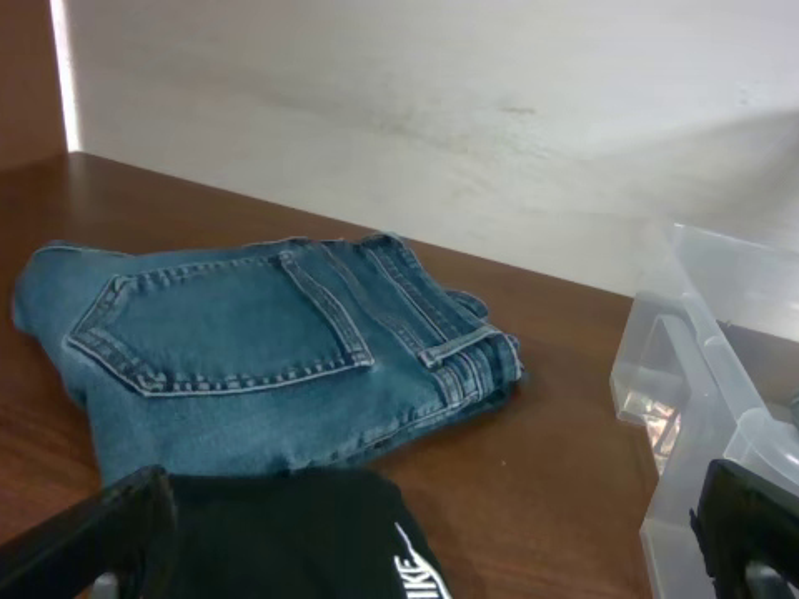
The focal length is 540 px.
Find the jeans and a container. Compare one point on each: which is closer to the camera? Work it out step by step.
Jeans: at (262, 358), depth ≈ 31.1 cm
Container: at (761, 321), depth ≈ 42.6 cm
Depths: 31.1 < 42.6
Closer: jeans
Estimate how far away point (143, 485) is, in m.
0.085
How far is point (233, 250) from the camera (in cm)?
40.4
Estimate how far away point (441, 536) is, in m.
0.295
